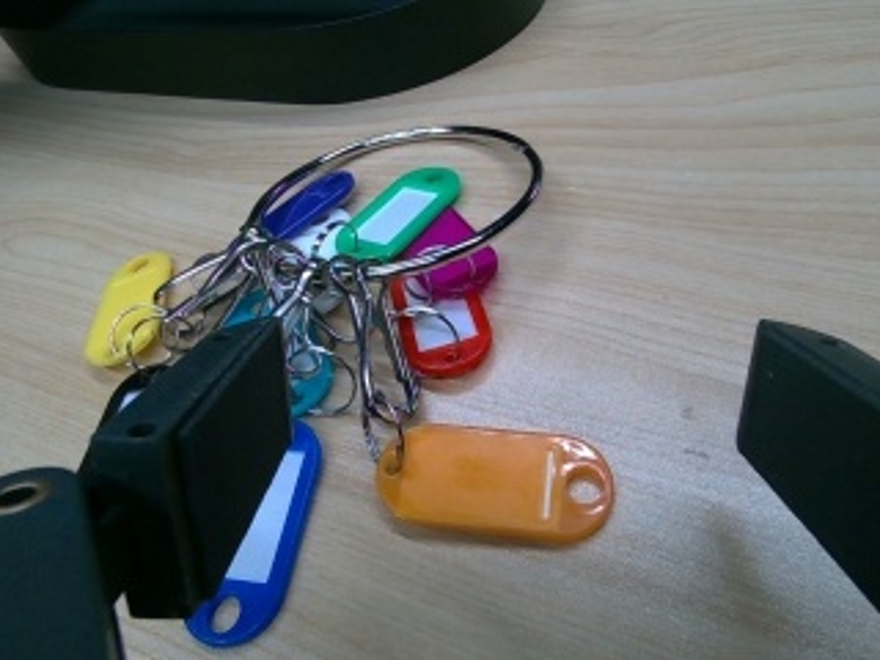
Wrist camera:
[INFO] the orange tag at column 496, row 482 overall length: 4.8 centimeters.
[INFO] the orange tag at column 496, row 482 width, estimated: 2.1 centimeters.
